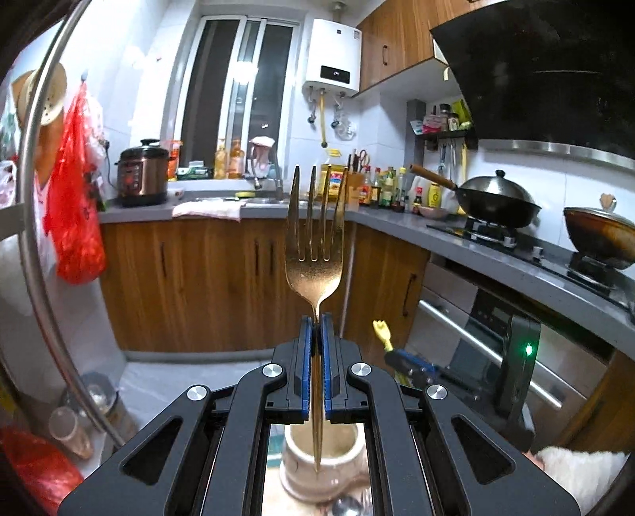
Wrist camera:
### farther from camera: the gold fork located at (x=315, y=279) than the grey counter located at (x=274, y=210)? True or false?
False.

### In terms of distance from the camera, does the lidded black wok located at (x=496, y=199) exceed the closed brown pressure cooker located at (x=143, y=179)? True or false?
False.

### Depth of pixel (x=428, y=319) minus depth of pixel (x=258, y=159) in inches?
Roughly -20.9 inches.

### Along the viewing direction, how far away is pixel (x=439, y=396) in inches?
Roughly 2.4 inches.

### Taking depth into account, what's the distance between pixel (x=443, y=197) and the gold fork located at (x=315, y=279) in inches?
Roughly 52.6 inches.

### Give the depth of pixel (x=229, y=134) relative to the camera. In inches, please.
Roughly 54.5 inches.

